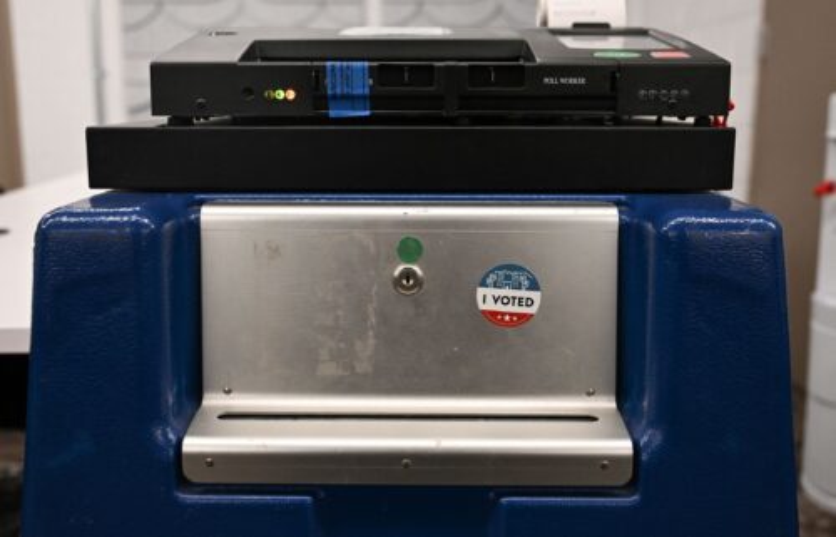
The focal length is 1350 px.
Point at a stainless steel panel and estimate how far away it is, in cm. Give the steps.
Position in the image: (408, 452)
Opposite edges: (184, 452), (629, 452)
Apparent span = 629 - 184 = 445 px
True span ~ 33.3 cm
Distance from the camera = focal length * true span / apparent span = 1350 * 33.3 / 445 = 101.0 cm
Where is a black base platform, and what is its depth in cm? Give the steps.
Position in the image: (413, 156)
Opposite edges: (87, 156), (729, 161)
Apparent span = sqrt((729 - 87)**2 + (161 - 156)**2) = 642 px
True span ~ 50.5 cm
Distance from the camera = focal length * true span / apparent span = 1350 * 50.5 / 642 = 106.2 cm
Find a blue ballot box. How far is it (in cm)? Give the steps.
Position in the image: (412, 367)
Opposite edges: (30, 367), (786, 367)
Apparent span = 786 - 30 = 756 px
True span ~ 57.1 cm
Distance from the camera = focal length * true span / apparent span = 1350 * 57.1 / 756 = 102.0 cm
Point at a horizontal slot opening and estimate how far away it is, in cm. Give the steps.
Position in the image: (388, 419)
Opposite edges: (218, 415), (596, 419)
Apparent span = sqrt((596 - 218)**2 + (419 - 415)**2) = 378 px
True span ~ 29.4 cm
Distance from the camera = focal length * true span / apparent span = 1350 * 29.4 / 378 = 105.0 cm
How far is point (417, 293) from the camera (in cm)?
104.4
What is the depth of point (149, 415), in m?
1.011
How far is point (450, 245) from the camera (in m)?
1.040
